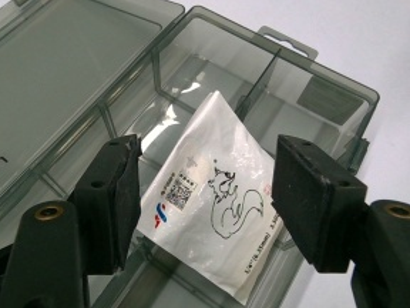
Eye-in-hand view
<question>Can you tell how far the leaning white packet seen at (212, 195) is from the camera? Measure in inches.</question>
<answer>6.1 in.</answer>
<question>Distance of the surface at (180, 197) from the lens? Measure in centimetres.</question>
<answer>14.5 cm.</answer>
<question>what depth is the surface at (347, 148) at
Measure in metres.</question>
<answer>0.184 m.</answer>
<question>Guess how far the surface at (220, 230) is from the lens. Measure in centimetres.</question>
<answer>15.5 cm.</answer>
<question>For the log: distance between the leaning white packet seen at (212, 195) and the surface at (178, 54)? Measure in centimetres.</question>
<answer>12.5 cm.</answer>
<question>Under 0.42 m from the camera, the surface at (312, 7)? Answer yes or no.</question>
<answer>Yes.</answer>
